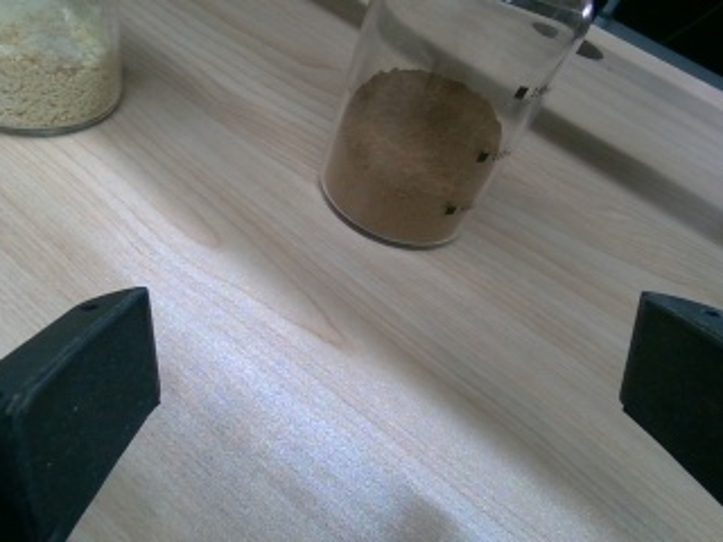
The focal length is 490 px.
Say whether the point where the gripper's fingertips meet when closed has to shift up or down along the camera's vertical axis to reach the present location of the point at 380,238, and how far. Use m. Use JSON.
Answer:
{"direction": "up", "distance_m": 0.020}

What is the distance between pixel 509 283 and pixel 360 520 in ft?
0.328

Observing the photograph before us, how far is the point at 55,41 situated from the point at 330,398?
12.9cm

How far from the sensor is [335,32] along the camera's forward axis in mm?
274

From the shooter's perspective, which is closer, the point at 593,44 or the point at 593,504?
the point at 593,504

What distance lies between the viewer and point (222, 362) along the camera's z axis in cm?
12.2

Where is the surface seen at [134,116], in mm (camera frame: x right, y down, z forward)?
(-83, -56, 175)

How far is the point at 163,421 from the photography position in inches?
4.26

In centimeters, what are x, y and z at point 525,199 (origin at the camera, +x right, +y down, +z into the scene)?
(7.1, -3.1, 21.7)

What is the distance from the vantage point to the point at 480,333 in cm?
15.6

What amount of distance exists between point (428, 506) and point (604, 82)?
1.132ft

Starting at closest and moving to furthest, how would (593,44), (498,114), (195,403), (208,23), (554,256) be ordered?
(195,403), (498,114), (554,256), (208,23), (593,44)

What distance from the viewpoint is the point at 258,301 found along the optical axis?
13.8 cm

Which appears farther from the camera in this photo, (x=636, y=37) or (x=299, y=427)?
(x=636, y=37)

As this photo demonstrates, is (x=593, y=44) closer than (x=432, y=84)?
No

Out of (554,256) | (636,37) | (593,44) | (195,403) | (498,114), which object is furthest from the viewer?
(636,37)

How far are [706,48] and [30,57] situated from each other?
1.894 metres

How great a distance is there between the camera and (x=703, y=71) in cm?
151.5

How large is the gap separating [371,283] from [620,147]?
207mm

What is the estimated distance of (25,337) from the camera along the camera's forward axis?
11.0cm

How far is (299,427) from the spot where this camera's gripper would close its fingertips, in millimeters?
36

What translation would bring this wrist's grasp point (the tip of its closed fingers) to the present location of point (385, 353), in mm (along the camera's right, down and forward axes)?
(2, 15, 27)

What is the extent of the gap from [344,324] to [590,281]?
106 millimetres

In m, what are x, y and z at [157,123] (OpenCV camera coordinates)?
(-0.075, -0.054, 0.176)

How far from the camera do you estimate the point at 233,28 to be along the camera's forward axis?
242mm

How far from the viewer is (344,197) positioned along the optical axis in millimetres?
166

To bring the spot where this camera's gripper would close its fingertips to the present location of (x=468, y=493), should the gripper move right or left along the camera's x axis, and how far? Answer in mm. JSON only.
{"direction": "right", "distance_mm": 21}
